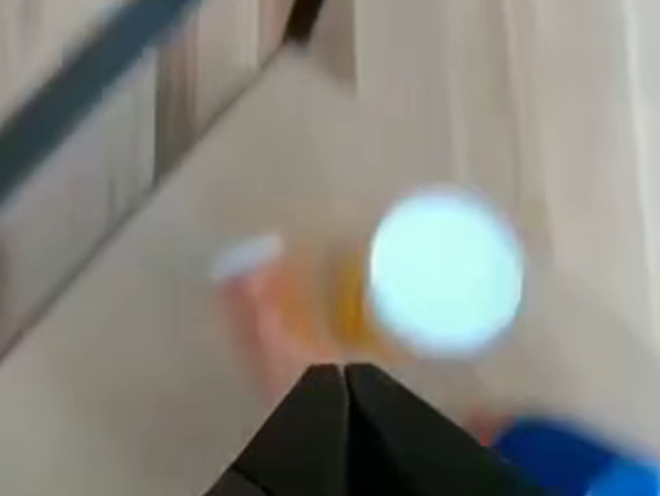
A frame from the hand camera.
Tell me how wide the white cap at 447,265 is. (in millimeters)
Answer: The white cap at 447,265: about 47 mm.
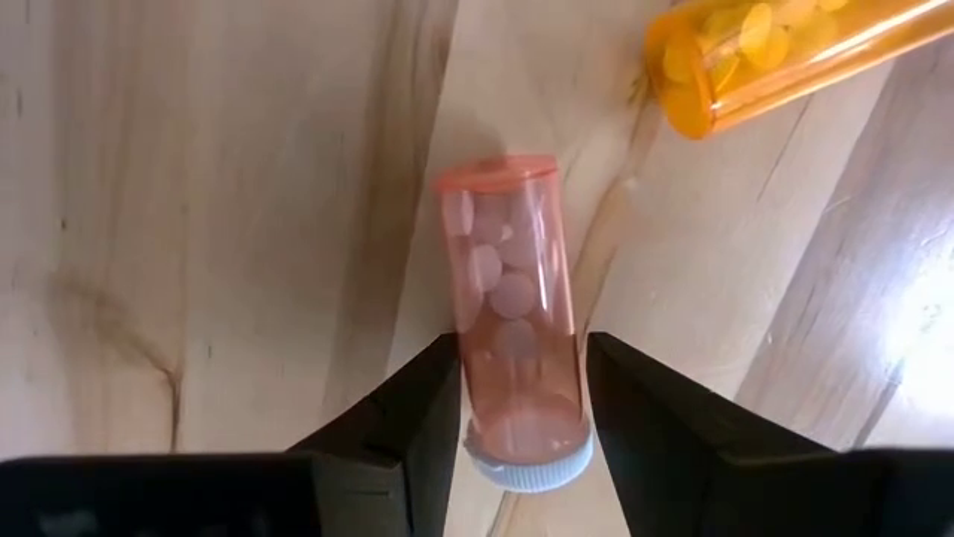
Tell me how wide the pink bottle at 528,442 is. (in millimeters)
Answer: The pink bottle at 528,442: about 23 mm.
